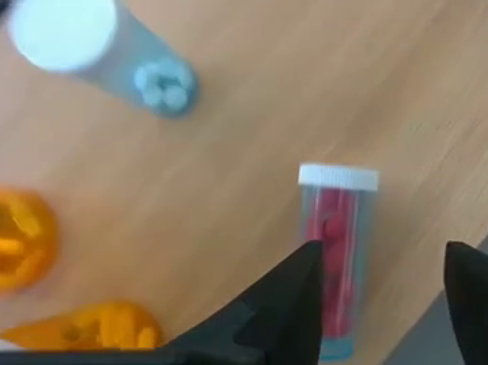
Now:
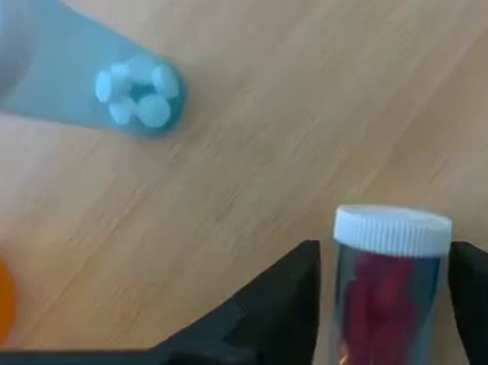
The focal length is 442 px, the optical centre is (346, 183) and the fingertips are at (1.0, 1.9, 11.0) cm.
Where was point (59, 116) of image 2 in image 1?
[119, 93]
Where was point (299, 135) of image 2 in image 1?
[280, 117]
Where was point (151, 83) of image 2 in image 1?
[175, 77]
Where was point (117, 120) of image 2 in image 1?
[148, 103]
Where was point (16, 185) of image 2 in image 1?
[66, 151]
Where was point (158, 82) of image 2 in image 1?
[180, 77]
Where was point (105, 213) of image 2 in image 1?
[136, 172]
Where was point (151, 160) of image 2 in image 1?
[172, 133]
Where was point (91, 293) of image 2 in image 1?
[121, 232]
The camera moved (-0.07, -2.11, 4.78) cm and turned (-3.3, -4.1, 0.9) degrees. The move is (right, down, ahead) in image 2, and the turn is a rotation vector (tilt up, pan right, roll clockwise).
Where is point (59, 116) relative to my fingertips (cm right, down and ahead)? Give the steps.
In image 1: (119, 93)
Lens distortion: small
Corrected for the turn = (119, 93) rotated by (3.3, 4.1, -0.9) degrees = (153, 73)
Parallax in x = 153 - 59 = 94 px
Pixels from centre = 153 - 346 = -193 px
Depth = (focal length * move right - pixels from centre * move ahead) / parallax = (442 * (-0.07) - (-193) * 4.78) / 94 = (-30.94 - (-922.54)) / 94 = 891.6 / 94 = 9.5 cm
Right of the camera = (x - centre x) * depth / focal length = (59 - 346) * 9.5 / 442 = -6.2 cm
Down from the camera = (y - centre y) * depth / focal length = (116 - 183) * 9.5 / 442 = -1.4 cm
From the fingertips = (right, down, depth) - fingertips = (-6.2, -1.4, 9.5) - (1.0, 1.9, 11.0) = (-7.2, -3.3, -1.5) cm
Would closing now pinch that exact spot? no
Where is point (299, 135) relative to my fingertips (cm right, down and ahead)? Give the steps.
In image 1: (280, 117)
Lens distortion: small
Corrected for the turn = (280, 117) rotated by (3.3, 4.1, -0.9) degrees = (310, 92)
Parallax in y = 92 - 135 = -43 px
Pixels from centre = 92 - 183 = -91 px
Depth = (focal length * move down - pixels from centre * move ahead) / parallax = (442 * (-2.11) - (-91) * 4.78) / (-43) = (-932.62 - (-434.98)) / (-43) = -497.64 / (-43) = 11.6 cm
Right of the camera = (x - centre x) * depth / focal length = (299 - 346) * 11.6 / 442 = -1.2 cm
Down from the camera = (y - centre y) * depth / focal length = (135 - 183) * 11.6 / 442 = -1.3 cm
From the fingertips = (right, down, depth) - fingertips = (-1.2, -1.3, 11.6) - (1.0, 1.9, 11.0) = (-2.2, -3.2, 0.6) cm
Would closing now pinch that exact spot? no
